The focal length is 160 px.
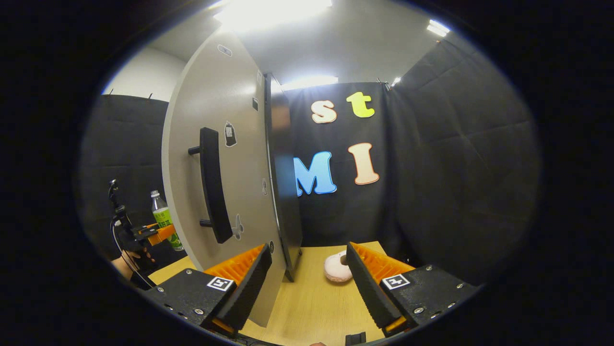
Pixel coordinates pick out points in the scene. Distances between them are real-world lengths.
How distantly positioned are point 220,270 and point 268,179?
14.77 inches

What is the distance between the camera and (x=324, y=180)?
1.007 metres

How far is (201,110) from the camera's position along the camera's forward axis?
16.2 cm

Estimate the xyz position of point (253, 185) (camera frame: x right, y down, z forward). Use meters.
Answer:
(-0.123, 0.022, 0.334)

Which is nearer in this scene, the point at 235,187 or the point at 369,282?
the point at 369,282

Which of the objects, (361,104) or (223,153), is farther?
(361,104)

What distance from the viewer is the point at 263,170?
40.3 cm

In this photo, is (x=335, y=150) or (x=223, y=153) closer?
(x=223, y=153)

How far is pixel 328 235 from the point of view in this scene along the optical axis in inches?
38.18

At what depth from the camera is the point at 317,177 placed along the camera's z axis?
101.8cm

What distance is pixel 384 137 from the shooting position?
3.177 feet

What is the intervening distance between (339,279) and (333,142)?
36.15 inches

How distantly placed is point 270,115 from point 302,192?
2.237 ft

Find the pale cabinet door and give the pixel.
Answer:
[226, 158]

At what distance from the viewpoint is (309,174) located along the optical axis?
3.379ft

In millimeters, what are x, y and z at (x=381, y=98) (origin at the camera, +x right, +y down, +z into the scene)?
(600, -727, 1006)

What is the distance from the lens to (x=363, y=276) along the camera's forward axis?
0.277 feet

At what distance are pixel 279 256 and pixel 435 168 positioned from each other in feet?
2.776
